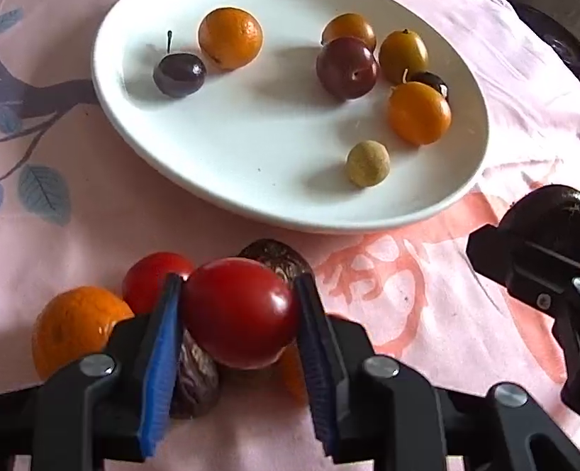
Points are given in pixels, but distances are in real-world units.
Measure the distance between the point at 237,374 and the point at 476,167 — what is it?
0.165 meters

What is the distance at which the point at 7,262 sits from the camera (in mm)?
173

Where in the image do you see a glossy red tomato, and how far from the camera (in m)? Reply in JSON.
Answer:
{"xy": [241, 313], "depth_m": 0.107}

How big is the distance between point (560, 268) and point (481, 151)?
13.3cm

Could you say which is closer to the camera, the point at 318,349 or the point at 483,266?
the point at 318,349

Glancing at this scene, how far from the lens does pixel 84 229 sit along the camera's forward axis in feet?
0.632

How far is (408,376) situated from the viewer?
0.081 meters

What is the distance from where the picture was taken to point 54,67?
0.238 metres

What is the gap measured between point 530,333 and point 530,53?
0.314 metres

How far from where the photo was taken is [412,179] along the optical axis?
0.245 m

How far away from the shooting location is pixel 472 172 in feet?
0.742

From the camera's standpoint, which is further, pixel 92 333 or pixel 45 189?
pixel 45 189

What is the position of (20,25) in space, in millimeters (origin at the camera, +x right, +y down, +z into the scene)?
(-201, -153, 254)

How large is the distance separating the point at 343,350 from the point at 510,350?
0.548ft

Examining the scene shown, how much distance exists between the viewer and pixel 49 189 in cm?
19.8

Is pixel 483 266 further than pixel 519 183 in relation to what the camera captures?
No

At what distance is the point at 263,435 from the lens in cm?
16.7

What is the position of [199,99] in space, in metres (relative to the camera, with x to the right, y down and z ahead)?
(-0.053, -0.080, 0.244)

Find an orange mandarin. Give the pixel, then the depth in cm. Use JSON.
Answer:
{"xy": [76, 335], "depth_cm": 13.6}
